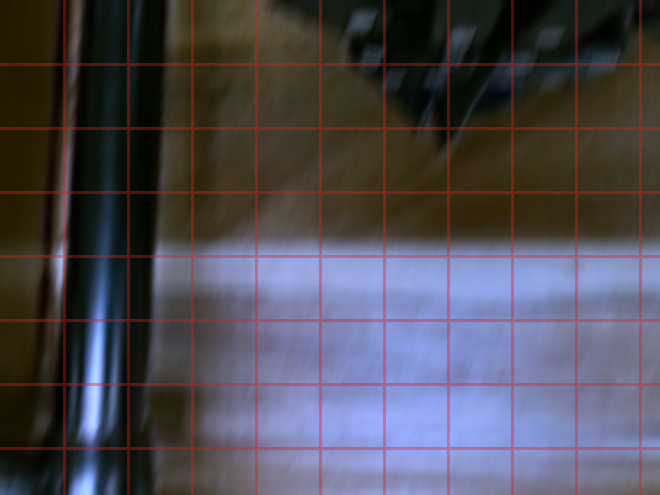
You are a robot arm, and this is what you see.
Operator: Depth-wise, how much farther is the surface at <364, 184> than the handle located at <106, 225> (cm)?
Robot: 6.3
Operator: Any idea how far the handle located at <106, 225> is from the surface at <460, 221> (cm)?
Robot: 11.6
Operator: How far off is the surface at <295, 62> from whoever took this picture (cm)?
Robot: 22.9
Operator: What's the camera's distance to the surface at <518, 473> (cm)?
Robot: 20.7
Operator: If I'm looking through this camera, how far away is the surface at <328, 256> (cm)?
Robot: 22.0
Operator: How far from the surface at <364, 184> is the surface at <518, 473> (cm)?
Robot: 10.7
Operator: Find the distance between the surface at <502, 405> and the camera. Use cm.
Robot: 20.9
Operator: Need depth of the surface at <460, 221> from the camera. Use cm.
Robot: 21.7
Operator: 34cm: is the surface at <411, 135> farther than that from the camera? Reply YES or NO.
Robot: NO
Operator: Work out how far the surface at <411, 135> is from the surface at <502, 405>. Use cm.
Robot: 9.5
